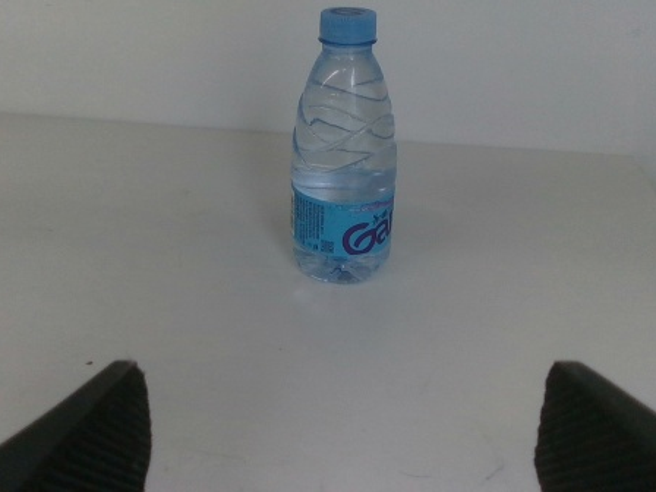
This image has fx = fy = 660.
Along the approach axis, how far is the bottle at (344, 164) ahead of the jaws?
Answer:
10.7 in or so.
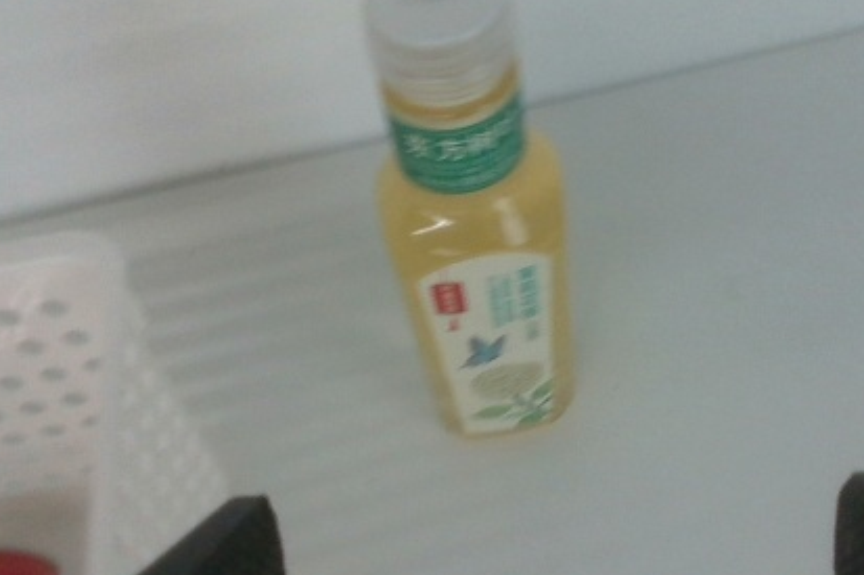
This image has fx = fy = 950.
Along the approach axis, how far is the bottle at (467, 180) ahead of the jaws?
Answer:
6.7 in or so.
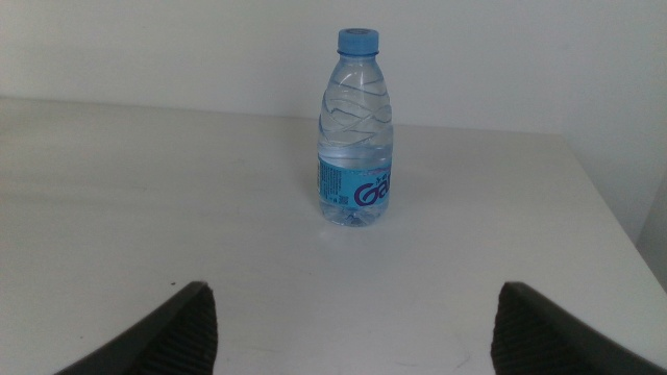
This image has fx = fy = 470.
Along the approach axis, how far is the bottle at (355, 144) ahead of the jaws?
Answer:
10.7 in or so.
